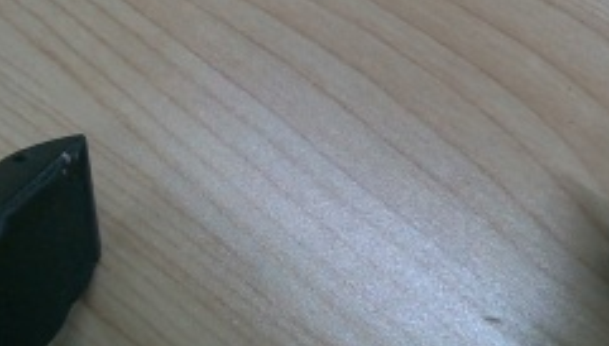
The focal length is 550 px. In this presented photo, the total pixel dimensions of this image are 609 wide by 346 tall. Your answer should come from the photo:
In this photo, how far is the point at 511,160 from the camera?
0.105m

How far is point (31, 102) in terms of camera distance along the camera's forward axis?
111 mm

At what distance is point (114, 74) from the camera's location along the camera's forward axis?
4.47 inches

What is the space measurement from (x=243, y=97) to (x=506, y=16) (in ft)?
0.198

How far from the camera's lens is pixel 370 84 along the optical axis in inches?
4.41

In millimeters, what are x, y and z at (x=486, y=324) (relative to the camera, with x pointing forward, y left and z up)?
(95, -31, -25)

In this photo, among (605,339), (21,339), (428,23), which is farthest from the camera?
(428,23)

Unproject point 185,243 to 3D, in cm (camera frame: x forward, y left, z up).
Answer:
(10.0, 2.1, -1.3)

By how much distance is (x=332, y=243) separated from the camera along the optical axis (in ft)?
0.328

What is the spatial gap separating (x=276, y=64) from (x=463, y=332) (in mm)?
62

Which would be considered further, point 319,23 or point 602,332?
point 319,23

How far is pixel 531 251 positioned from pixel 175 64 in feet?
0.257

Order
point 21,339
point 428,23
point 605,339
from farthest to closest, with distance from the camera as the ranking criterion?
point 428,23 → point 605,339 → point 21,339

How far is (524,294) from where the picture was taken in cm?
9.6

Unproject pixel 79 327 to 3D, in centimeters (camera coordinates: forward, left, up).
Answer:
(9.5, 3.8, -2.6)

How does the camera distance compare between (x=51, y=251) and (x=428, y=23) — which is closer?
(x=51, y=251)

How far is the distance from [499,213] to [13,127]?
9.5 centimetres

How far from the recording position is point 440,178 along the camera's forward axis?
0.104 m

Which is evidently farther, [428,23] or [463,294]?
[428,23]

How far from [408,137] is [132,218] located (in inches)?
2.14

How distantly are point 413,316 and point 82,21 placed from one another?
3.61 inches

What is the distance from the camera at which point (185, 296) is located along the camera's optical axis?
3.81 inches

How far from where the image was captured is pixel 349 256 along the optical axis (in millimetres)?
99
